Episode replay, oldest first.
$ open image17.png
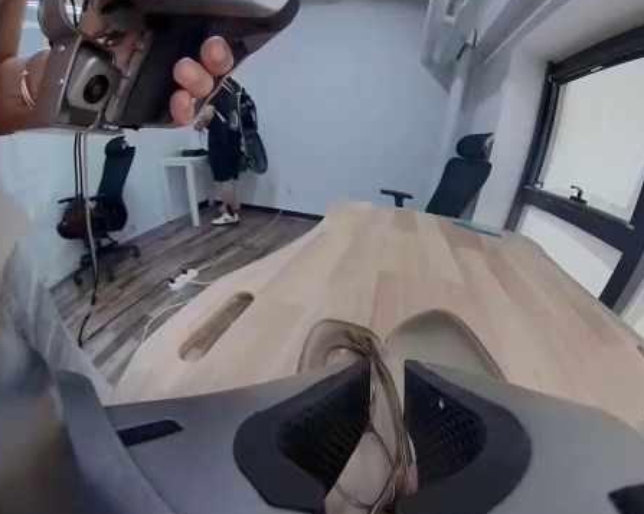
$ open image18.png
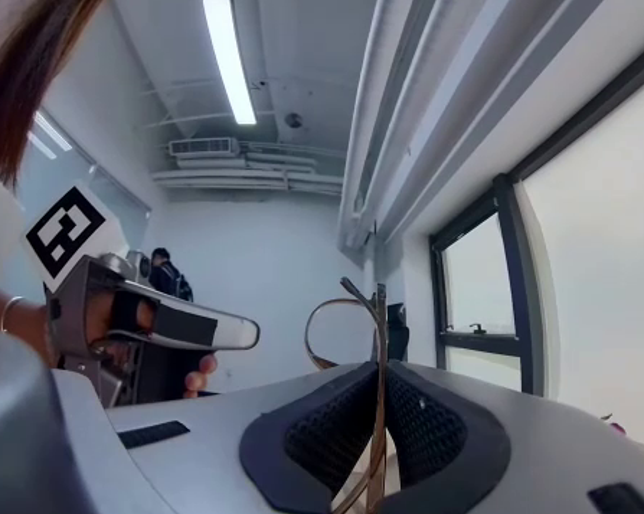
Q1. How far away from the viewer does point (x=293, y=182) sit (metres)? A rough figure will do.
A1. The camera sees point (x=293, y=182) at a depth of 2.9 m.

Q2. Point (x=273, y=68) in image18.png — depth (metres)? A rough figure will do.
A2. The camera is separated from point (x=273, y=68) in image18.png by 1.9 m.

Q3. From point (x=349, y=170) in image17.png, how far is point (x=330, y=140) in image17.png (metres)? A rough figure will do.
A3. The actual distance between point (x=349, y=170) in image17.png and point (x=330, y=140) in image17.png is close to 0.4 m.

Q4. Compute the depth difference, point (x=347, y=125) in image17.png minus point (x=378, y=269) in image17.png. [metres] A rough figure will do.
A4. The distance from the camera to point (x=347, y=125) in image17.png exceeds that to point (x=378, y=269) in image17.png by 1.9 m.

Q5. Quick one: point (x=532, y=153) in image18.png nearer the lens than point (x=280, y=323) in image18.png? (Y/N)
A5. Y

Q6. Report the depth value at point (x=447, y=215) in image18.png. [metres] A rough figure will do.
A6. The camera is separated from point (x=447, y=215) in image18.png by 1.4 m.

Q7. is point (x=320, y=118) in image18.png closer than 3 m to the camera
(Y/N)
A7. Y

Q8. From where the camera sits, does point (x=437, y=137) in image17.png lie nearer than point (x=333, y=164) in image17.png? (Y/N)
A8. Y

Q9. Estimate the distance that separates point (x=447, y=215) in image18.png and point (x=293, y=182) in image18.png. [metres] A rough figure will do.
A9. The estimated distance from point (x=293, y=182) in image18.png to point (x=447, y=215) in image18.png is 2.1 m.

